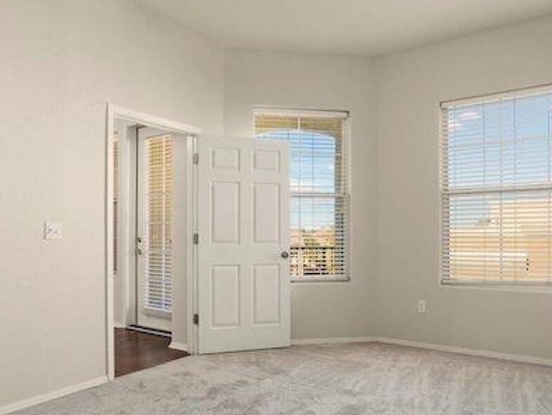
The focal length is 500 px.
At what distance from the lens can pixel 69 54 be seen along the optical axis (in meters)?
3.48

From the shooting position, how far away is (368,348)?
481cm

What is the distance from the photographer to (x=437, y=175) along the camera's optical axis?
4.90 meters

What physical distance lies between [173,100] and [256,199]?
1173 mm

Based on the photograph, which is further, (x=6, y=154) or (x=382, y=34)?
(x=382, y=34)

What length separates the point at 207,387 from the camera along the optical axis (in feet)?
11.3

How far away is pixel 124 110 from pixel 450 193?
10.1 ft

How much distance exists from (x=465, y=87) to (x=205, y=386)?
3.57 m

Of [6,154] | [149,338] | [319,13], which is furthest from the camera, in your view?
[149,338]

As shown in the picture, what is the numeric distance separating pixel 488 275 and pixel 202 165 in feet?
9.24

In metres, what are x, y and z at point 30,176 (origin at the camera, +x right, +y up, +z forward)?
(-1.60, 0.20, 3.18)

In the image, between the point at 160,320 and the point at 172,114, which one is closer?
the point at 172,114

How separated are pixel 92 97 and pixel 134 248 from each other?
2.69 metres

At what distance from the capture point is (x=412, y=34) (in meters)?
4.82

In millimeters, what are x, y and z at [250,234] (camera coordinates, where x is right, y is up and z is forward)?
(-247, -259, 4718)

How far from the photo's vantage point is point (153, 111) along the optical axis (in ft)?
13.7

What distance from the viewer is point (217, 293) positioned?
14.9ft

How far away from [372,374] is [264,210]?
1819 millimetres

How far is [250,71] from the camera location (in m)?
5.10

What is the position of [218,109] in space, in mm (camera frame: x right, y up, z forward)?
(-576, 962, 4954)

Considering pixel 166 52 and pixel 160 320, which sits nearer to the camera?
pixel 166 52

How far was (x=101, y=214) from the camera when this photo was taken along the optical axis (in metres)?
3.69

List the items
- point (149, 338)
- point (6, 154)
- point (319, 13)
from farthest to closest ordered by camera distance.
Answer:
point (149, 338), point (319, 13), point (6, 154)
